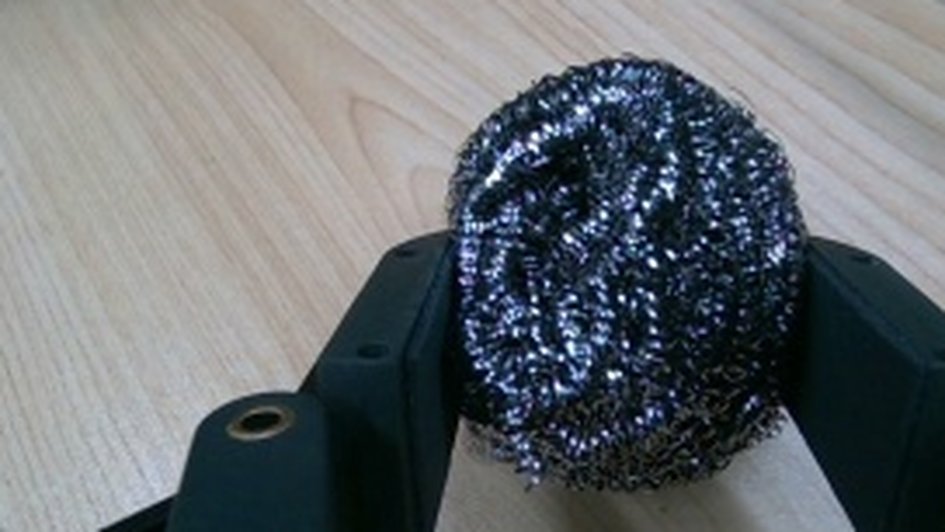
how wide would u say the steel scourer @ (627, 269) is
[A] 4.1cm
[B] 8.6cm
A
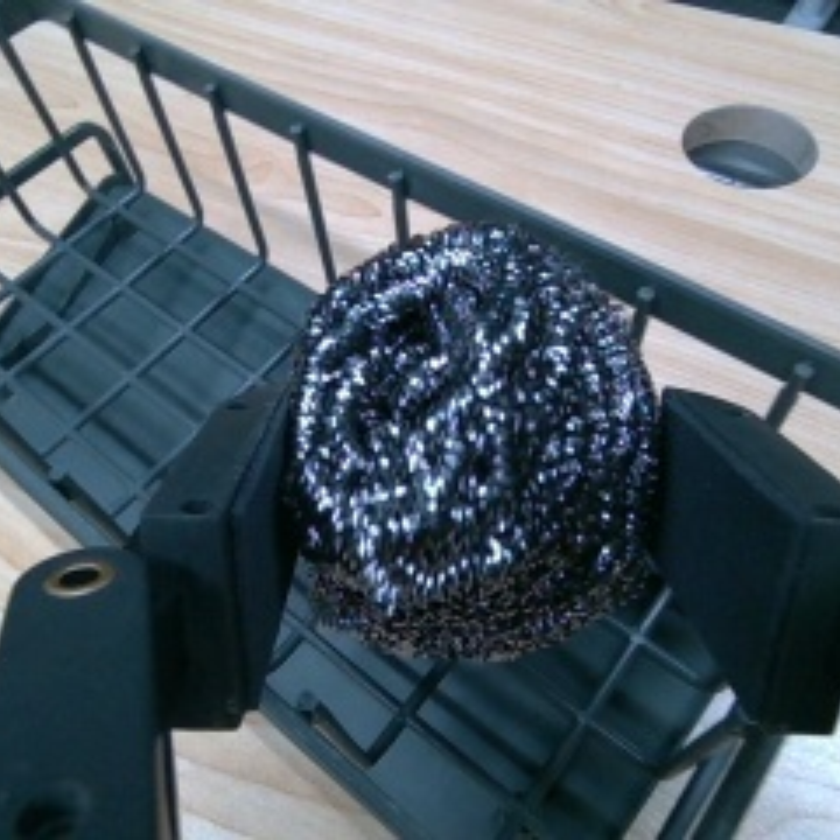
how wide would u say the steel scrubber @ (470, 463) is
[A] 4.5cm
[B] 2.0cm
A
